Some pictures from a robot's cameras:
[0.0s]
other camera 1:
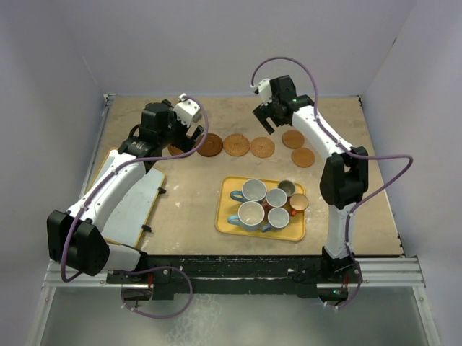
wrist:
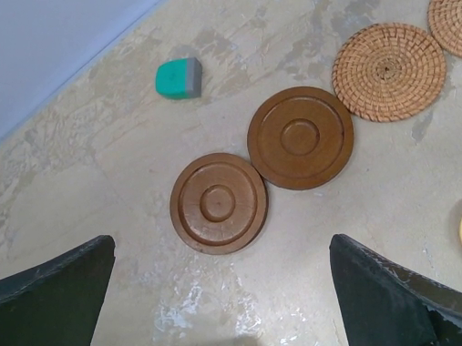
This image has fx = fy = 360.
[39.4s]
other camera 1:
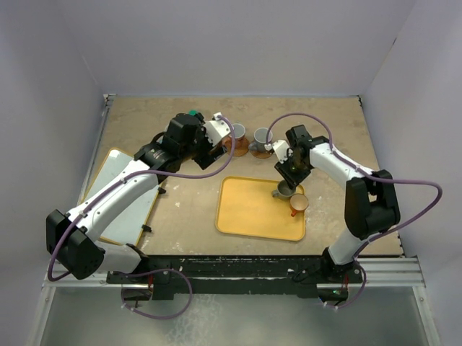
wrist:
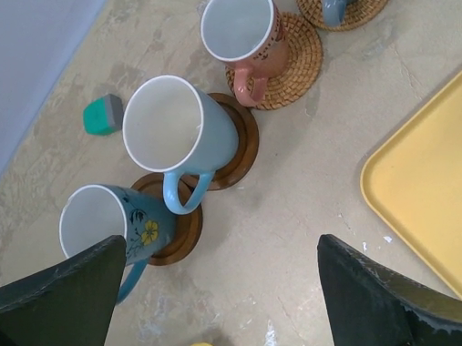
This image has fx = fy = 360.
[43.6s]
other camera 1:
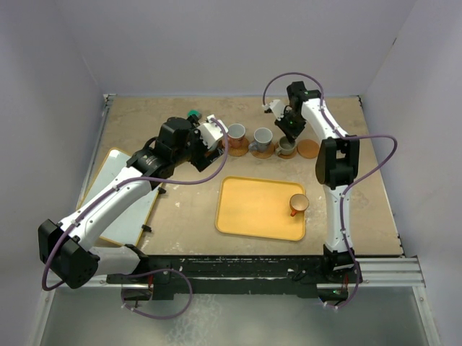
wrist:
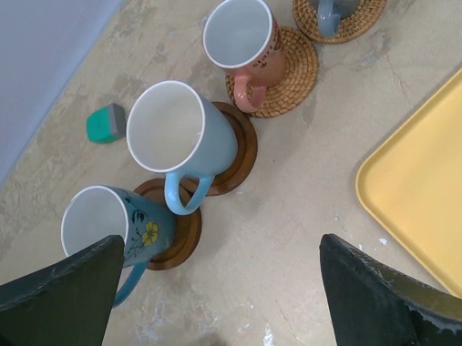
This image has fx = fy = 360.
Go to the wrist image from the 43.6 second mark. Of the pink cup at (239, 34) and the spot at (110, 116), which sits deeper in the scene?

The spot at (110, 116)

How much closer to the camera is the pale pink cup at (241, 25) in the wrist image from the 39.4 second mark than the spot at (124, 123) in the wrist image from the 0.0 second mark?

112 mm

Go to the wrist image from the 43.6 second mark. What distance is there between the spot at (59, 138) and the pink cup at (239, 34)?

~324 mm

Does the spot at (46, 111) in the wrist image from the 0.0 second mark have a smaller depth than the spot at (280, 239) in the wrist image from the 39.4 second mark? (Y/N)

N

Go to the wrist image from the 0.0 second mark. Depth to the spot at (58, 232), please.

~452 mm

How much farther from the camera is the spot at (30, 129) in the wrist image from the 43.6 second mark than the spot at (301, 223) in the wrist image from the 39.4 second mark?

200 mm

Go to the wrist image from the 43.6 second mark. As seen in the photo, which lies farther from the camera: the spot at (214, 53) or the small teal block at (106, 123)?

The small teal block at (106, 123)

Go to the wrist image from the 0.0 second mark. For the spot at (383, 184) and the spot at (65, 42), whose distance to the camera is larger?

The spot at (65, 42)

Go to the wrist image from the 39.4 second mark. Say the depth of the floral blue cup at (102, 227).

~374 mm

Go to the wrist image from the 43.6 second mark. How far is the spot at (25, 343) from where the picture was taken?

~79 mm

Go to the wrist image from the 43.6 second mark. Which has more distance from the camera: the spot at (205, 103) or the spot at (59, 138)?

The spot at (59, 138)

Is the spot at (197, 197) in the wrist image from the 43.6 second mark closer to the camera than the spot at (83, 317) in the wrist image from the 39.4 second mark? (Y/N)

N

